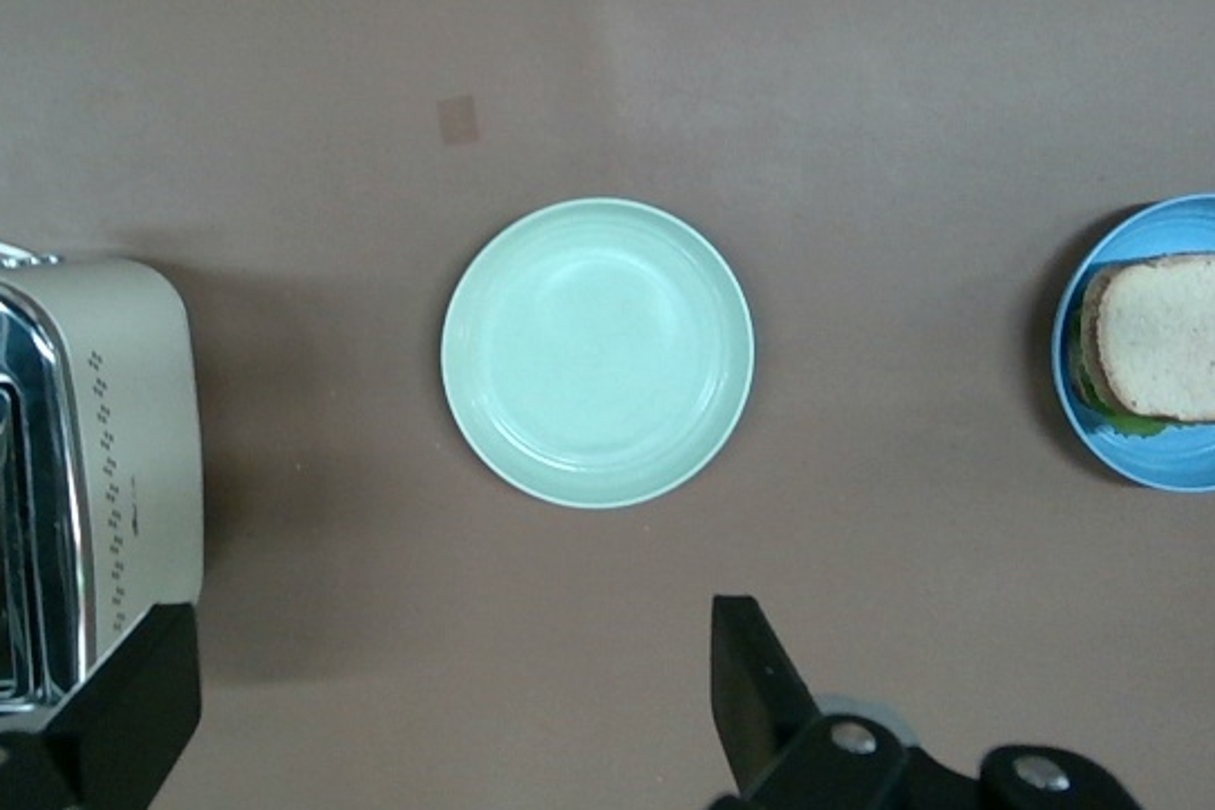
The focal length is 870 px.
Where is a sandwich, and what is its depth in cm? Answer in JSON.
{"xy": [1160, 330], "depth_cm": 54.9}
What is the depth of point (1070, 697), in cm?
60.7
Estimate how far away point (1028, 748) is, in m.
0.101
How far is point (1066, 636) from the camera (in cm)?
60.3
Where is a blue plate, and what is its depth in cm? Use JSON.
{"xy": [1142, 457], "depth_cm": 58.0}
